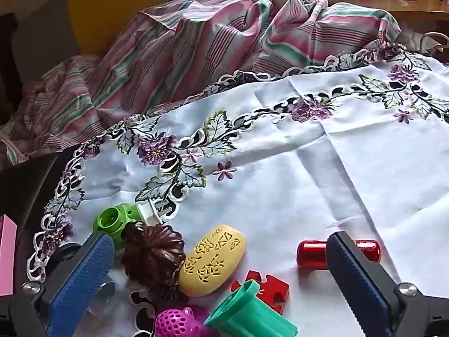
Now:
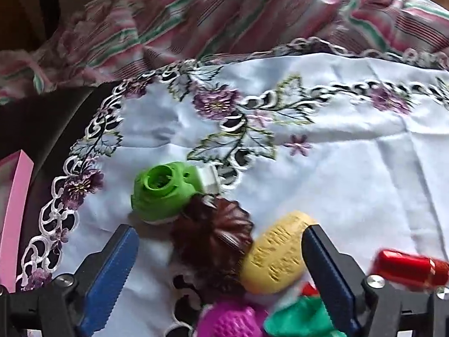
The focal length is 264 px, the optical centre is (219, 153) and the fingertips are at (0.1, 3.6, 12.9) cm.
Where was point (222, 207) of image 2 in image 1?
[158, 231]
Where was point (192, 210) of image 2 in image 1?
[127, 235]
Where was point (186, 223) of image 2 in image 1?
[130, 249]
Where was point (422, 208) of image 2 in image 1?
[346, 198]
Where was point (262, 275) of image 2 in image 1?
[194, 280]
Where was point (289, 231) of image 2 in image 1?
[213, 241]
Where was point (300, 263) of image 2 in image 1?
[227, 266]
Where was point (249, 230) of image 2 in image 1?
[181, 246]
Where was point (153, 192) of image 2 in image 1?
[106, 229]
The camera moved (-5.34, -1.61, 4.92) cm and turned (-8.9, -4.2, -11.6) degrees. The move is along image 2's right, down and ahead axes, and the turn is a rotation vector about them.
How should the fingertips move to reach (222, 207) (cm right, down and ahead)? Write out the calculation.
In image 1: (158, 231)
Lens distortion: too large to triangulate
Depth ≈ 19.4 cm
Right of the camera = (x − centre x) × depth / focal length = (222 − 219) × 19.4 / 264 = 0.2 cm
Down from the camera = (y − centre y) × depth / focal length = (207 − 153) × 19.4 / 264 = 4.0 cm
From the fingertips = (right, down, depth) − fingertips = (0.2, 4.0, 19.4) − (0.1, 3.6, 12.9) = (0.1, 0.4, 6.5) cm
Between the fingers? no
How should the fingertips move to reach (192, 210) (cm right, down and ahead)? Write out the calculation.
In image 1: (127, 235)
Lens distortion: too large to triangulate
Depth ≈ 18.2 cm
Right of the camera = (x − centre x) × depth / focal length = (192 − 219) × 18.2 / 264 = -1.9 cm
Down from the camera = (y − centre y) × depth / focal length = (210 − 153) × 18.2 / 264 = 3.9 cm
From the fingertips = (right, down, depth) − fingertips = (-1.9, 3.9, 18.2) − (0.1, 3.6, 12.9) = (-2.0, 0.3, 5.3) cm
Between the fingers? no
